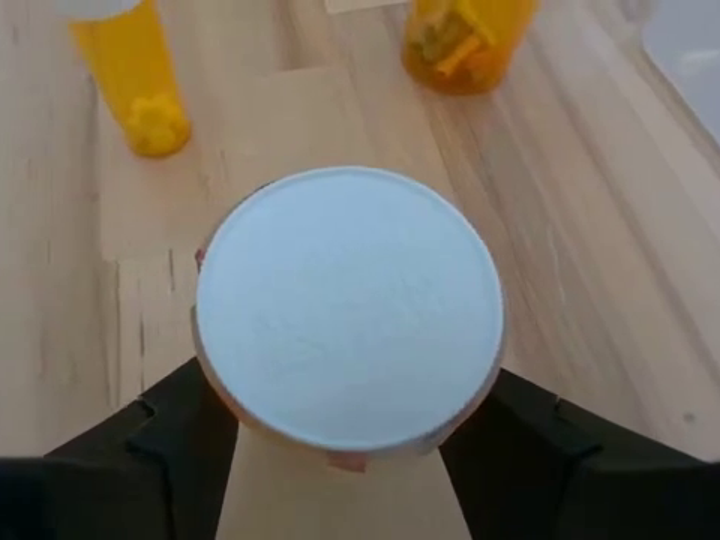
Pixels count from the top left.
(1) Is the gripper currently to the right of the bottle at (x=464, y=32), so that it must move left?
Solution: No.
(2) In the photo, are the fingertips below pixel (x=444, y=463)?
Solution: No.
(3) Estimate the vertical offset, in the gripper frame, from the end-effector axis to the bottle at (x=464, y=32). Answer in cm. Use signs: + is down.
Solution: -7.4
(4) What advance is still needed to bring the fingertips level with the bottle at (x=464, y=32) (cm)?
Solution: 7.5
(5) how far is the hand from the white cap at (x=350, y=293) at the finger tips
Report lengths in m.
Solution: 0.043
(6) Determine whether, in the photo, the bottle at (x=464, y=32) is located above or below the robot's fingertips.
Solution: Above.
